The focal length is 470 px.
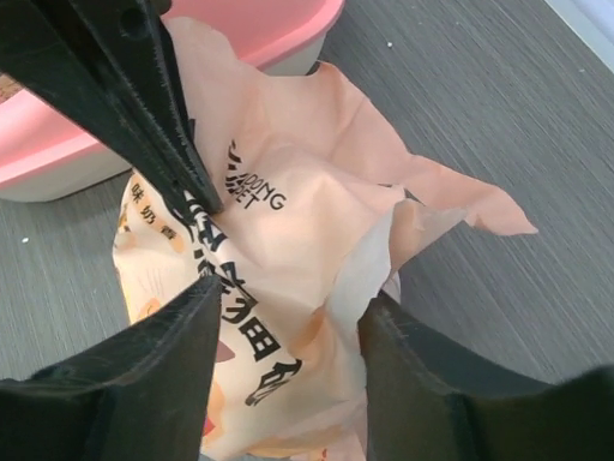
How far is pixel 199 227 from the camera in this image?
0.567ft

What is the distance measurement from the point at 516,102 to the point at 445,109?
0.06 meters

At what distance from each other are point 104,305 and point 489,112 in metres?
0.35

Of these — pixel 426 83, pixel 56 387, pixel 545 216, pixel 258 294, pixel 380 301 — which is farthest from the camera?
pixel 426 83

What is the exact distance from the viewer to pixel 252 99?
208 mm

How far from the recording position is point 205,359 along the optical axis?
0.411 ft

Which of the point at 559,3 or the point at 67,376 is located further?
the point at 559,3

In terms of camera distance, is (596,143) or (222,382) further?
(596,143)

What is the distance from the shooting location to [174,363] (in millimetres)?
92

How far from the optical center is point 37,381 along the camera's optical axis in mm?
69

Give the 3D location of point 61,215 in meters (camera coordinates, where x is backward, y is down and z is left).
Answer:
(-0.393, -0.013, 0.209)

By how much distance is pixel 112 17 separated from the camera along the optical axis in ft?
0.41

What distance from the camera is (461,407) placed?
2.24 inches

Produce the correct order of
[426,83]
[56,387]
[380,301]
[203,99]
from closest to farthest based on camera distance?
[56,387] → [380,301] → [203,99] → [426,83]

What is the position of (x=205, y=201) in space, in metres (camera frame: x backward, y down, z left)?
(-0.179, -0.011, 0.039)

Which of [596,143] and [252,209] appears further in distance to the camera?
[596,143]

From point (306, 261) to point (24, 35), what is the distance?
103 mm

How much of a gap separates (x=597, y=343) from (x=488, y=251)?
96mm

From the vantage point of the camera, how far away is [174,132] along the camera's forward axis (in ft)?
0.52

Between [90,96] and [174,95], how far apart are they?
0.120 feet

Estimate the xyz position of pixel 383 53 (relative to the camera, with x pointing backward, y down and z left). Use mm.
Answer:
(-431, -161, -69)

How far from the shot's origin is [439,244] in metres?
0.36

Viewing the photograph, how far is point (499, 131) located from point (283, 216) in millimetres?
290
